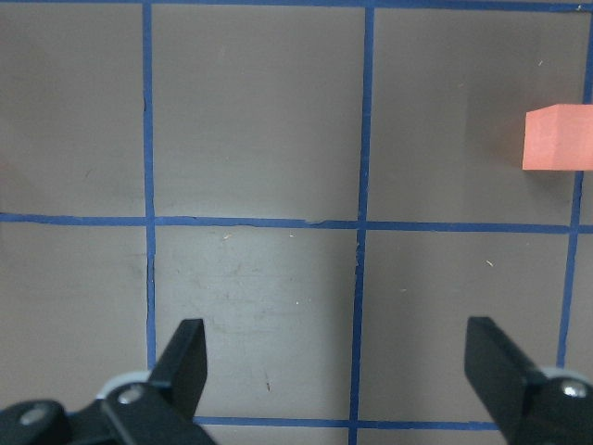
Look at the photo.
The distance from the camera to the spot at <578, 242> is 49 centimeters.
Relative to the camera, the spot at <261, 251> sits at a depth of 49 centimeters.
Measured from the camera, the spot at <220, 196> is 48 centimeters away.
The spot at <96, 62> has a depth from the camera of 47 centimeters.
The range from the camera to the spot at <69, 299> is 50 centimeters.
The camera is separated from the spot at <543, 45> by 46 centimeters.
Seen from the camera, the spot at <420, 212> lies at a depth of 49 centimeters.
The direct distance between the spot at <420, 212> and the spot at <543, 45> works out to 22 centimeters.
